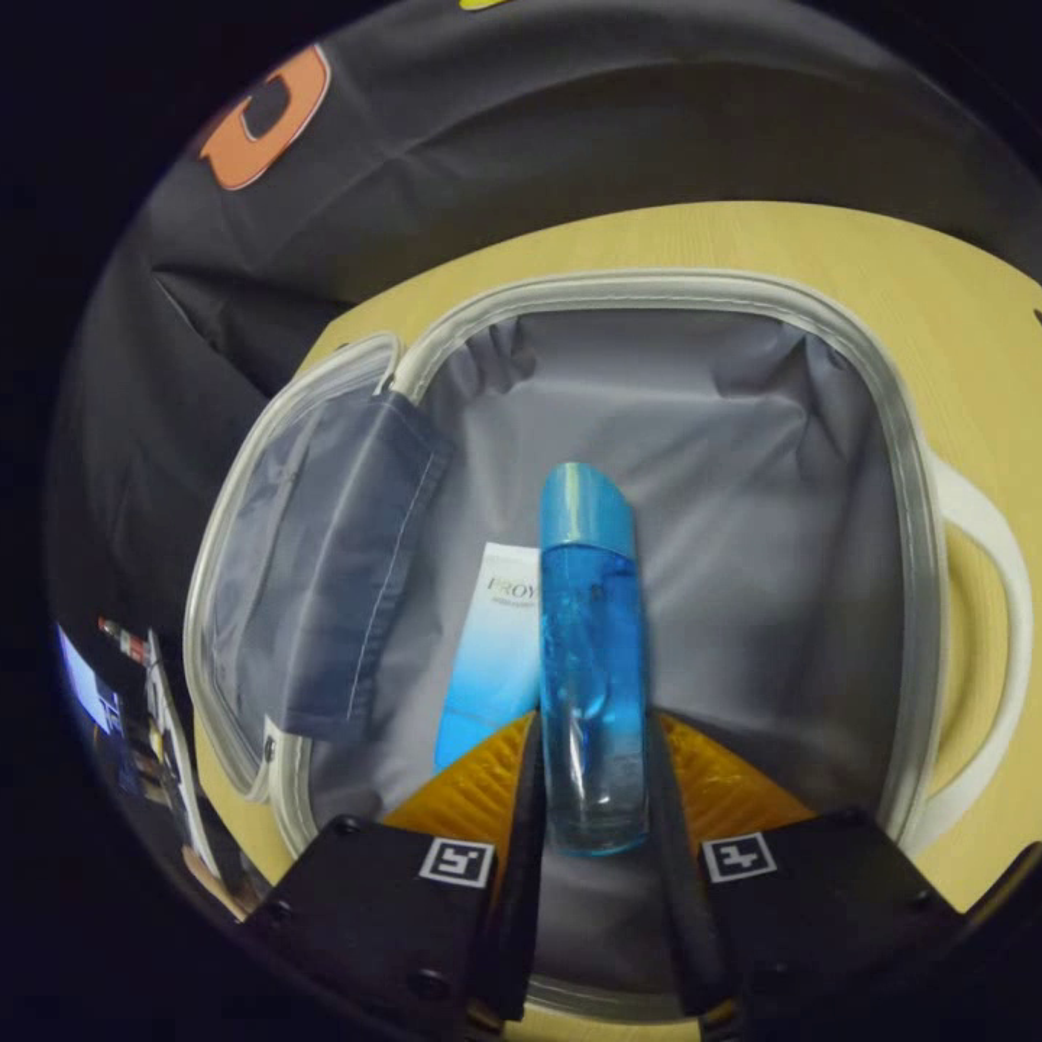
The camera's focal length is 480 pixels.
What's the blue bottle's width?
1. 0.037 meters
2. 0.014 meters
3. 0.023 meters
1
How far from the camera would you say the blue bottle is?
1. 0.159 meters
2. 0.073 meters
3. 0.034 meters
1
